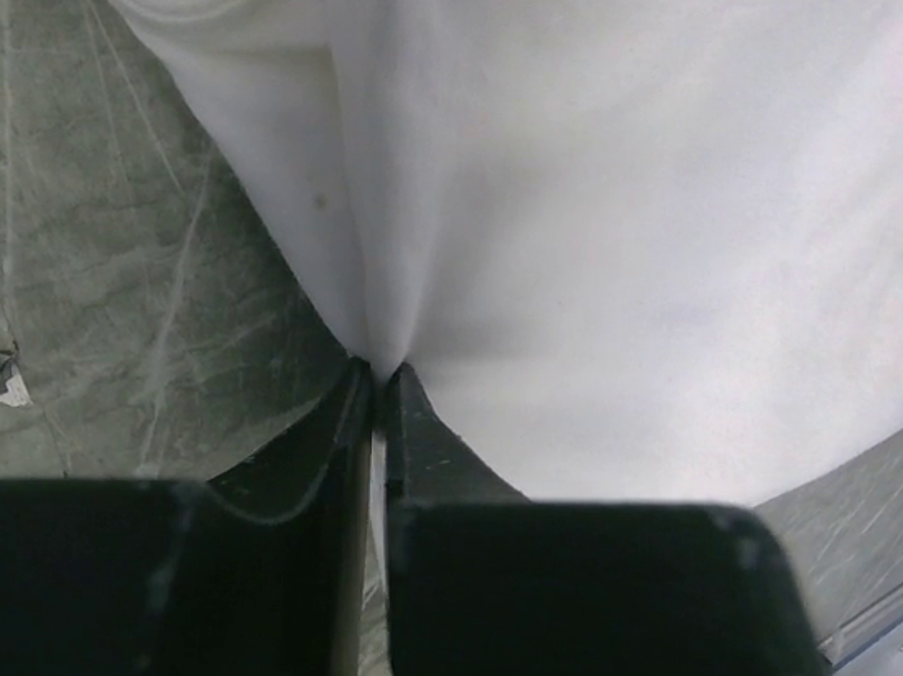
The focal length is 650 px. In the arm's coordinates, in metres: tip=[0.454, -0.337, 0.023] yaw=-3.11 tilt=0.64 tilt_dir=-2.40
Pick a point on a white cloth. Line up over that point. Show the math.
White cloth: at (629, 173)
Spot straight below the gripper: (383, 376)
Error right in the picture ≈ 0.059 m
Error up in the picture ≈ 0.043 m
Picture right, in the arm's axes = (cos(yaw), sin(yaw)) = (cos(-3.11), sin(-3.11)) = (-1.000, -0.032)
Picture up, in the arm's axes = (-sin(yaw), cos(yaw)) = (0.032, -1.000)
Move = error right × picture right + error up × picture up = 0.059 × (-1.000, -0.032) + 0.043 × (0.032, -1.000) = (-0.058, -0.045) m
Target = tip + move = (0.454, -0.337) + (-0.058, -0.045) = (0.396, -0.382) m
Distance to move = √((-0.058)² + (-0.045)²) = 0.073 m
Already lined up (within 0.02 m)? 0.073 ≥ 0.02, so no
